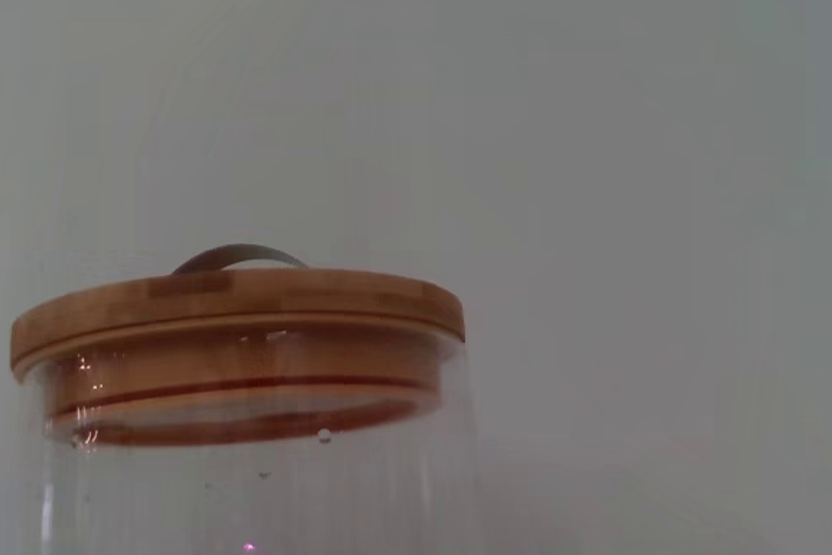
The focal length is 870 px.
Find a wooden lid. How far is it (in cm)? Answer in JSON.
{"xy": [197, 356], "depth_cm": 24.3}
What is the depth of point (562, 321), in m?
0.385
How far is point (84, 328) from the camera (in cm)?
24.6
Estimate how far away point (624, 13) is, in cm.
38.1
